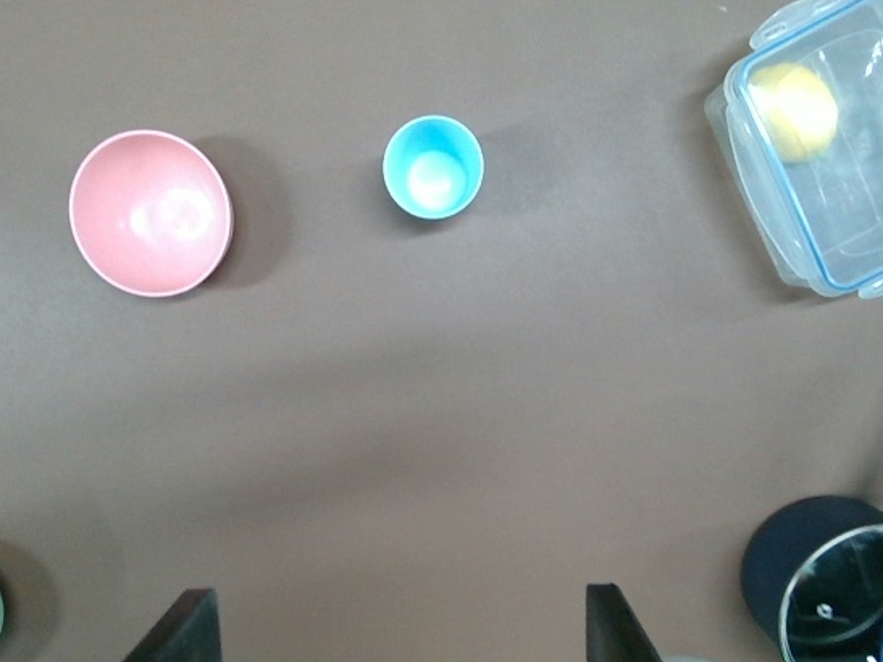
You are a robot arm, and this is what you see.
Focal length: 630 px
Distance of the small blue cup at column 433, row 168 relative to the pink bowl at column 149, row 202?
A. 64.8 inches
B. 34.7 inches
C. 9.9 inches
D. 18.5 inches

C.

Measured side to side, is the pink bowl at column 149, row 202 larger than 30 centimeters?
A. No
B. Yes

A.

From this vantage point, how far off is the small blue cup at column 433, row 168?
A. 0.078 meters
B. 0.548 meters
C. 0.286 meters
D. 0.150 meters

B.

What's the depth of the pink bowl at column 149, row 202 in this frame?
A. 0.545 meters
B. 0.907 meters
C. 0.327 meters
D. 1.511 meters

A.

